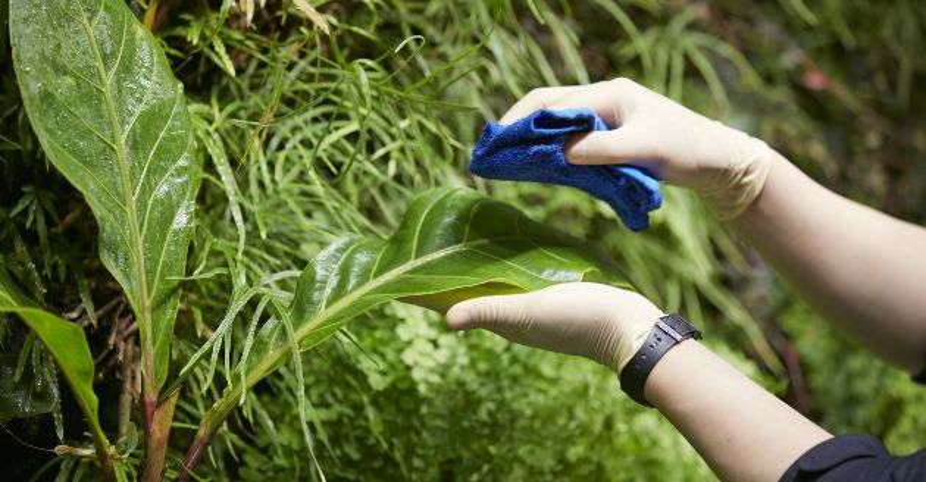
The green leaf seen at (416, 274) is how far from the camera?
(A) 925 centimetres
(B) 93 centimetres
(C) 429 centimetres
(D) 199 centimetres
(B) 93 centimetres
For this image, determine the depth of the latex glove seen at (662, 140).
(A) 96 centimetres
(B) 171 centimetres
(A) 96 centimetres
